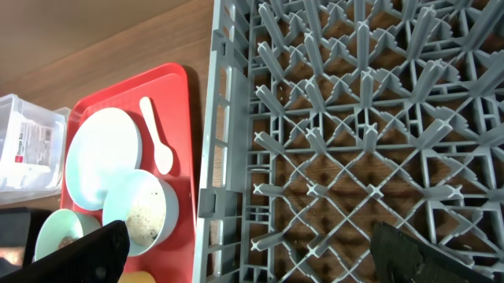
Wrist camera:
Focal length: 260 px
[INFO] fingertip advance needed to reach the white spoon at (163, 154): 0.29 m
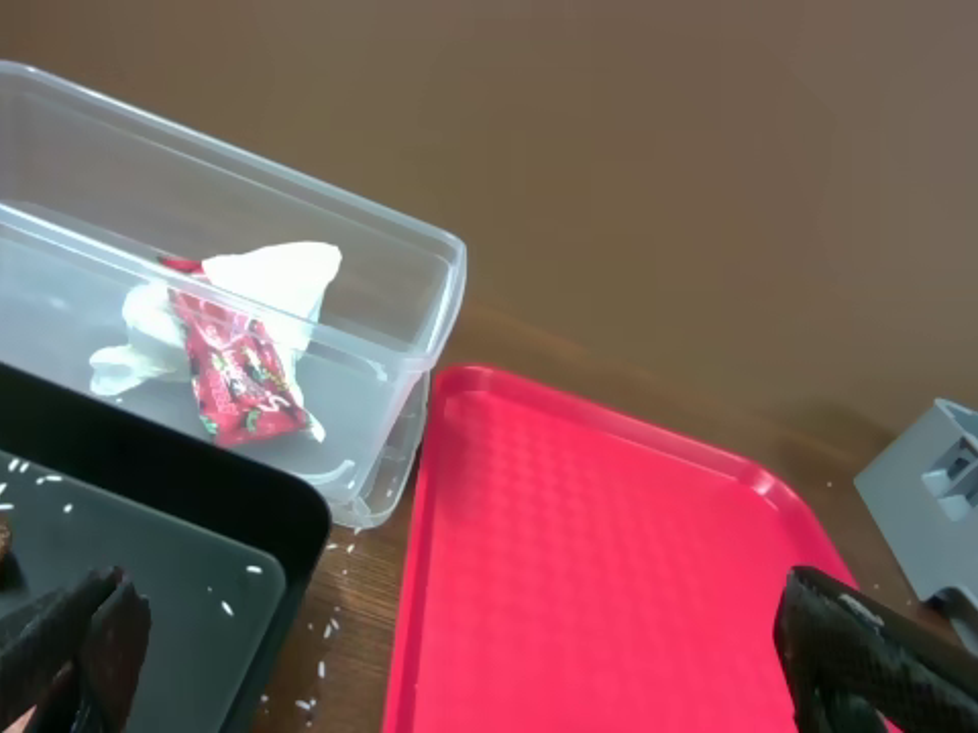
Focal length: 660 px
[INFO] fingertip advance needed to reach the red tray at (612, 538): 0.25 m
